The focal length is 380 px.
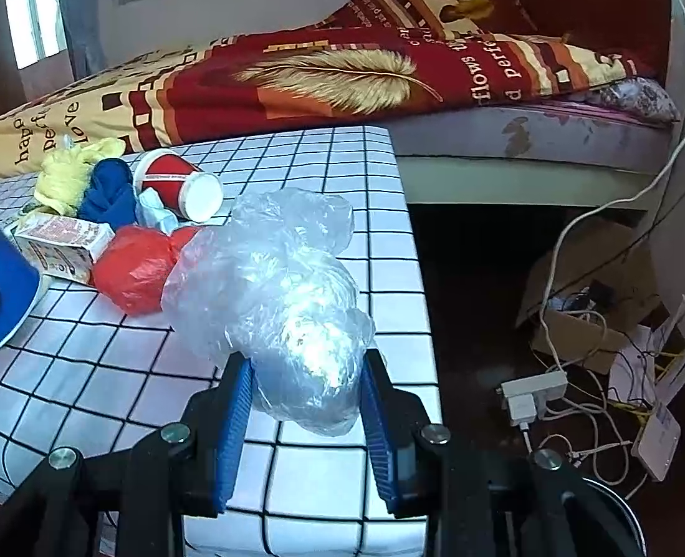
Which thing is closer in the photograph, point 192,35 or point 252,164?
point 252,164

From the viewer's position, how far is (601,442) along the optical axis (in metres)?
0.556

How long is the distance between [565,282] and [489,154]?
0.449m

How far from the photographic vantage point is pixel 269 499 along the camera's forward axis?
0.511 feet

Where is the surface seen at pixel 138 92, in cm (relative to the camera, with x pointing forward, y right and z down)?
(55.6, -36.1, -33.4)

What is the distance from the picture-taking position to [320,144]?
500 mm

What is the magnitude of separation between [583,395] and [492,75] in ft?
2.050

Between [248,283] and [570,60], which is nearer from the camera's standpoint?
[248,283]

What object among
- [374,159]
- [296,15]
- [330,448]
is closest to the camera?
[330,448]

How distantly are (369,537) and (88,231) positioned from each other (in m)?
0.295

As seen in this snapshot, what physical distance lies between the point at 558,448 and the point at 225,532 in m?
0.641

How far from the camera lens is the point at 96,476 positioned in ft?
0.200

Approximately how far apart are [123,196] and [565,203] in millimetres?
788

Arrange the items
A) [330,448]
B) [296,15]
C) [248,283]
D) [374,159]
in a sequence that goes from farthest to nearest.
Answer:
[296,15] → [374,159] → [330,448] → [248,283]

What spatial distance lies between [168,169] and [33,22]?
117.68 inches

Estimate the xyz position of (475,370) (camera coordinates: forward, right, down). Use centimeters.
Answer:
(72.7, 27.2, 18.5)

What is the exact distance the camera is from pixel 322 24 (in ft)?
4.985

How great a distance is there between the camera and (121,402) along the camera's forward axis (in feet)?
0.645

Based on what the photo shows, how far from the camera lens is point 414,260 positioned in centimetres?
29.2

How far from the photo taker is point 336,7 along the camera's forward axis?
158.2 centimetres

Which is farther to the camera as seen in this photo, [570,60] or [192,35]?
[192,35]

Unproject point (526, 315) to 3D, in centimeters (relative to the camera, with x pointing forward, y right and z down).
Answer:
(75.4, 39.8, 8.1)

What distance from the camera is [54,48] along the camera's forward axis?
1.817m
